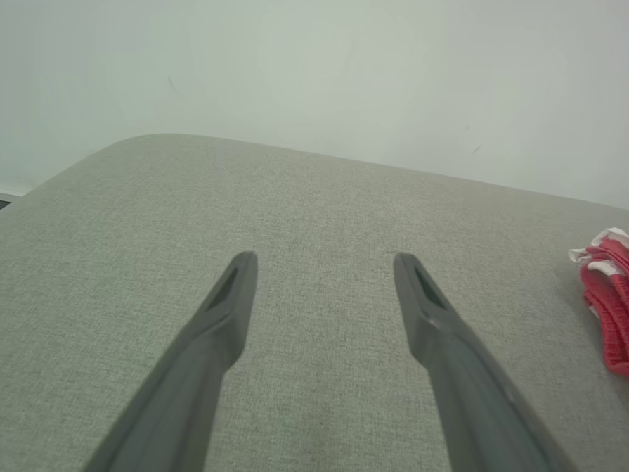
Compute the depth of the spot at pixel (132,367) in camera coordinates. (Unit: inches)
7.4 inches.
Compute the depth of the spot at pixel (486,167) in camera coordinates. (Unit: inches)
26.6 inches.
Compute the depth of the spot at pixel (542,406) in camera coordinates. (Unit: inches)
7.8 inches.
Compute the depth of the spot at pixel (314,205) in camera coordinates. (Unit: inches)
13.5 inches.
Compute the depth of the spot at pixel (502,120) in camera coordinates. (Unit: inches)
24.8 inches.
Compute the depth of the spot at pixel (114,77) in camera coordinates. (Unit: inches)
25.0 inches.
